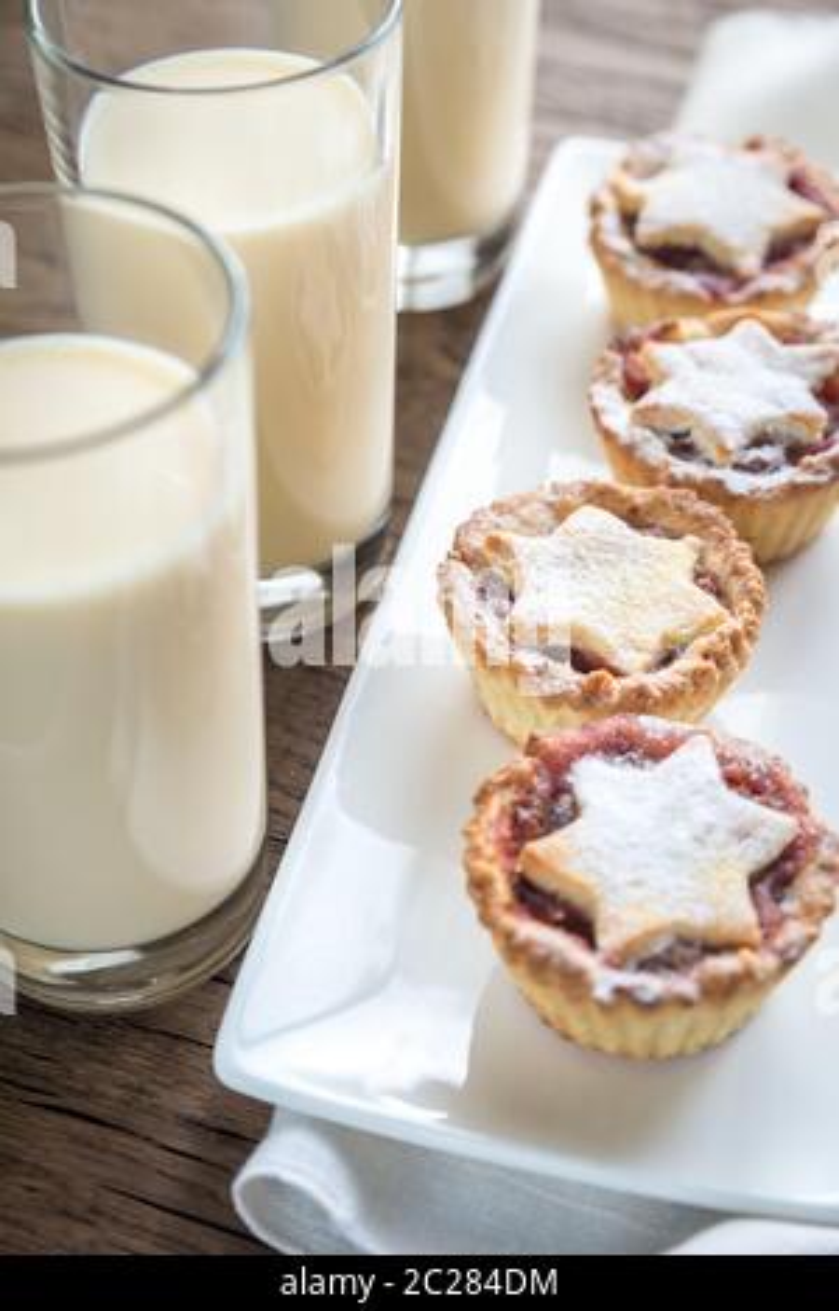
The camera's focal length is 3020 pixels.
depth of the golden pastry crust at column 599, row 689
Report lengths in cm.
Roughly 61.9 cm
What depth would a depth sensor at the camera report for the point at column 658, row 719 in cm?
Roughly 60.9 cm
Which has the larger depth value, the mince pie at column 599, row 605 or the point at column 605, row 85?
The point at column 605, row 85
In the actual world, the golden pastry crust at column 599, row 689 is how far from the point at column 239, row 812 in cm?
Roughly 7.9 cm
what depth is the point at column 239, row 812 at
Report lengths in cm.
Roughly 60.0 cm
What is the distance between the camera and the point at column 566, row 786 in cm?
Roughly 59.8 cm
